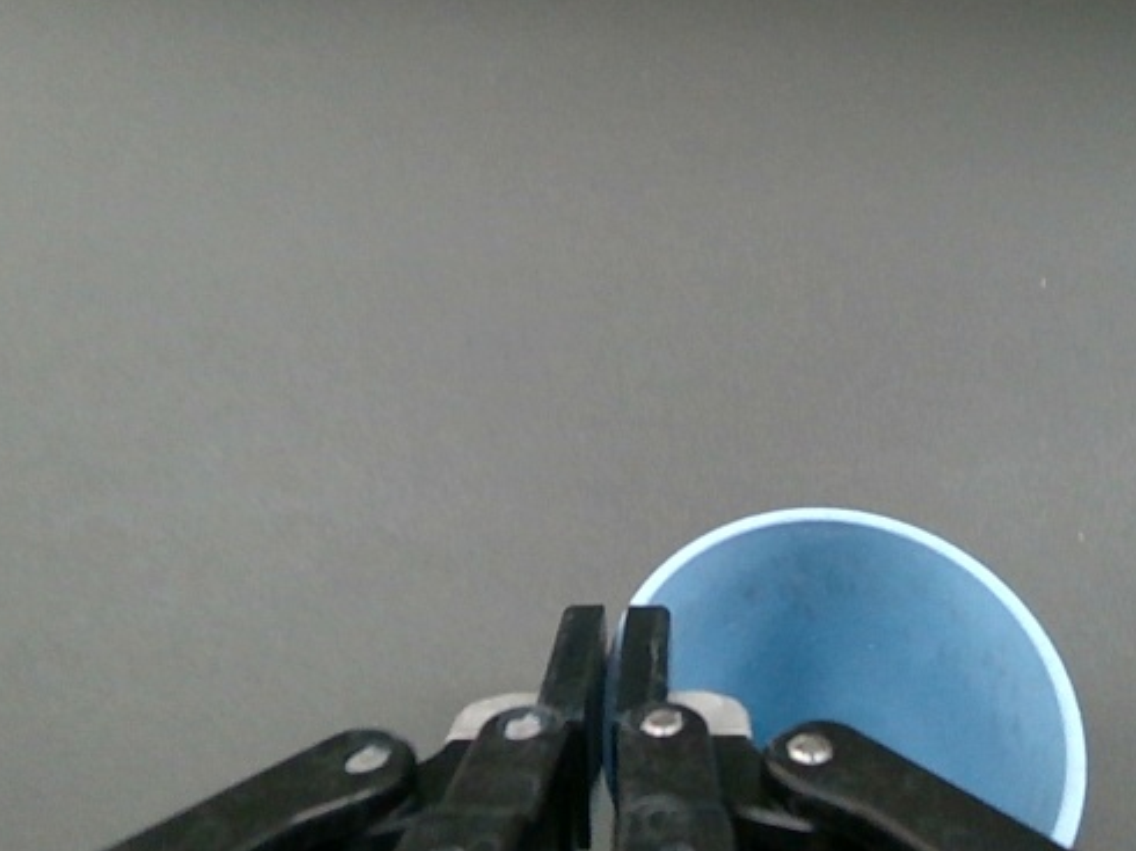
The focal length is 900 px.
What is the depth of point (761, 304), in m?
0.301
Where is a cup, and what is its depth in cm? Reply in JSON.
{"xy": [814, 615], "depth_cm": 19.8}
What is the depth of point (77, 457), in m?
0.271
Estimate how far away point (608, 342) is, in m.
0.293
